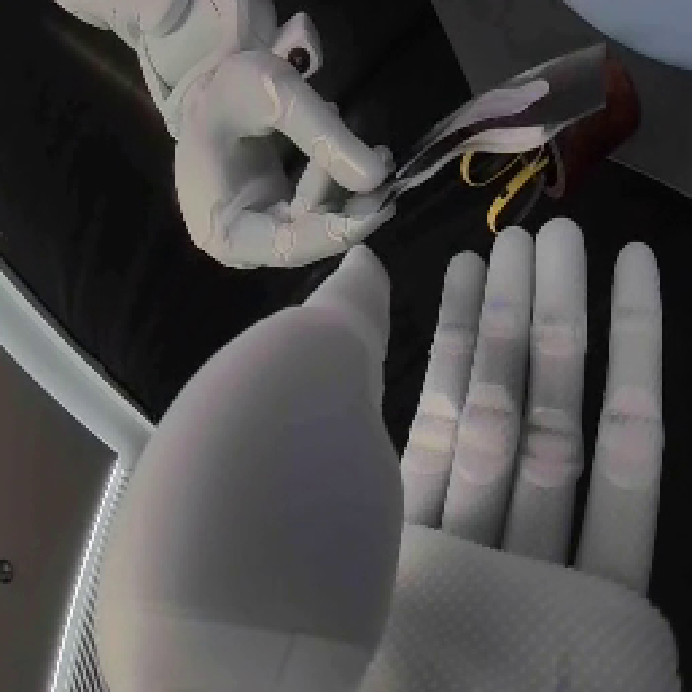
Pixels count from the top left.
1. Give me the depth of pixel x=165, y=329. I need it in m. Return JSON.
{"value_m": 1.298}
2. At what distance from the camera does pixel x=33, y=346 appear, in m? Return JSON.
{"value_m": 1.109}
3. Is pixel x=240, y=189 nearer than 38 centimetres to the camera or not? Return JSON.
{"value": true}
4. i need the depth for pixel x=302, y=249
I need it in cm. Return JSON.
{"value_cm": 20.6}
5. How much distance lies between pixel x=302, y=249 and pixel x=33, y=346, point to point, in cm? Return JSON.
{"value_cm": 148.1}
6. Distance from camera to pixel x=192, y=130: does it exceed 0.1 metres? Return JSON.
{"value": true}
